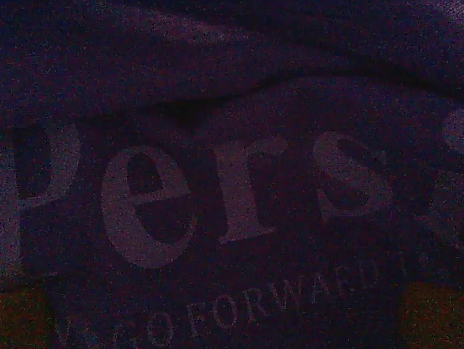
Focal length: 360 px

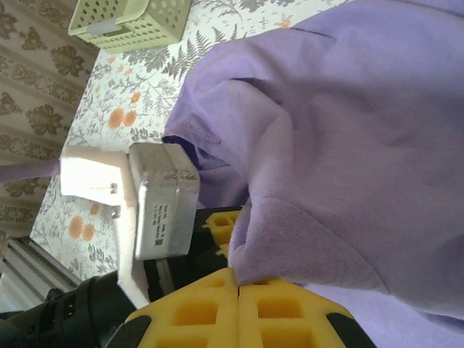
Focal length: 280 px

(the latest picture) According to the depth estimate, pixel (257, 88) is 30.2 cm from the camera.
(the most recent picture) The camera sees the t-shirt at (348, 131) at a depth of 25.2 cm.
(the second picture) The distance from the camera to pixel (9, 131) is 56.0 cm.
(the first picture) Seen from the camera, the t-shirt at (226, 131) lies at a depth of 10.1 cm.
